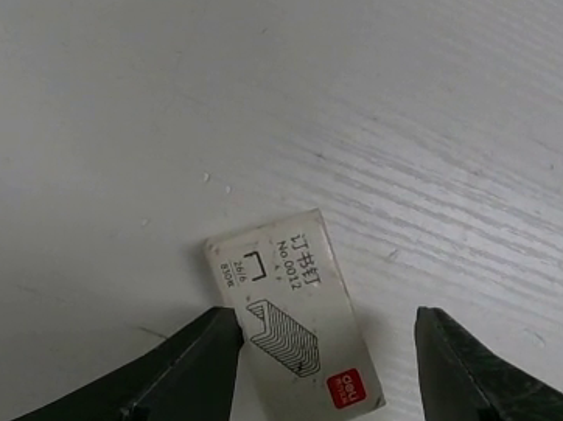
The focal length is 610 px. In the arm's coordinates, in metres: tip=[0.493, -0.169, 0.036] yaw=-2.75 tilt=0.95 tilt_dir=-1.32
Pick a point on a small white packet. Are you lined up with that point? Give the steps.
Small white packet: pixel (276, 271)
Going straight down, the gripper lands at: (315, 315)
Gap right in the image ~ -0.010 m
Gap up in the image ~ 0.012 m
Image right, in the arm's axes = (cos(yaw), sin(yaw)) = (cos(-2.75), sin(-2.75)) = (-0.924, -0.382)
Image up, in the arm's axes = (-sin(yaw), cos(yaw)) = (0.382, -0.924)
Move = gap right * image right + gap up * image up = -0.010 * (-0.924, -0.382) + 0.012 * (0.382, -0.924) = (0.014, -0.007) m
Goal = tip + move = (0.493, -0.169) + (0.014, -0.007) = (0.507, -0.176) m
Length of the move = sqrt(0.014**2 + (-0.007)**2) = 0.016 m
Lined up (within 0.02 m)? 0.016 < 0.02, so yes
